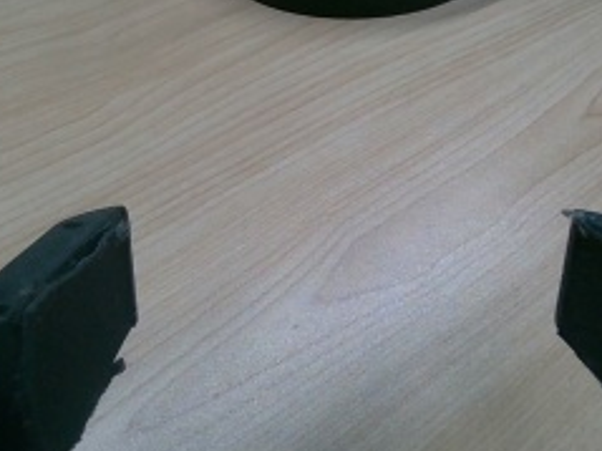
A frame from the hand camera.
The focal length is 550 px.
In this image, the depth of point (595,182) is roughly 183 millimetres.
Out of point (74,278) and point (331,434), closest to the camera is point (74,278).
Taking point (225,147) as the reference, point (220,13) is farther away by 62 millimetres.
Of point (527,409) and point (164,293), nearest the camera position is point (527,409).
